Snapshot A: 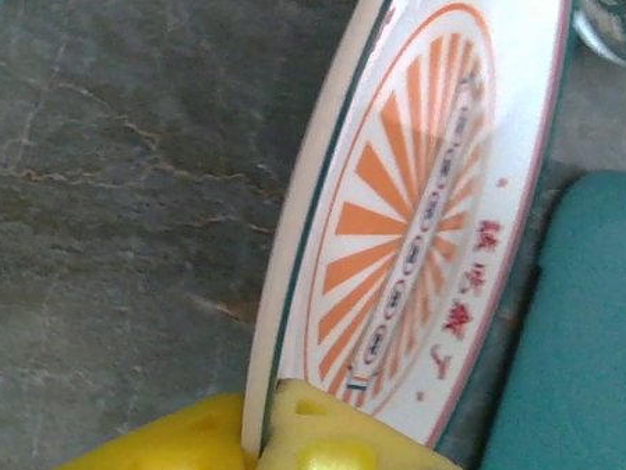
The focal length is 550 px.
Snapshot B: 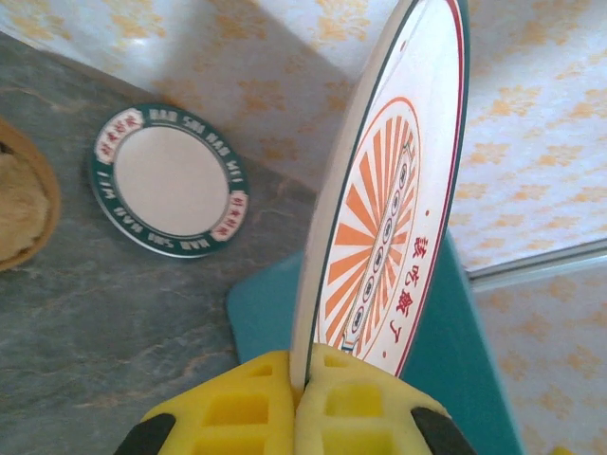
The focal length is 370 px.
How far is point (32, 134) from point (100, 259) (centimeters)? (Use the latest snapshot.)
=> It comes to 13.0 cm.
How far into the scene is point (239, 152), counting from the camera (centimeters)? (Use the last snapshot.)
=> 50.6 cm.
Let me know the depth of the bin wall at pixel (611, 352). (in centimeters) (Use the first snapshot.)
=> The camera is 20.3 cm from the bin wall at pixel (611, 352).
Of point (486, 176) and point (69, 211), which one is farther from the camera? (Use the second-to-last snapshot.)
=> Point (486, 176) is further away.
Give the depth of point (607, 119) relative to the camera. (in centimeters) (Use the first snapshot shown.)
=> I'd estimate 25.3 cm.
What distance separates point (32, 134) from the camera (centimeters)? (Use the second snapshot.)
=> Roughly 33.9 cm from the viewpoint.
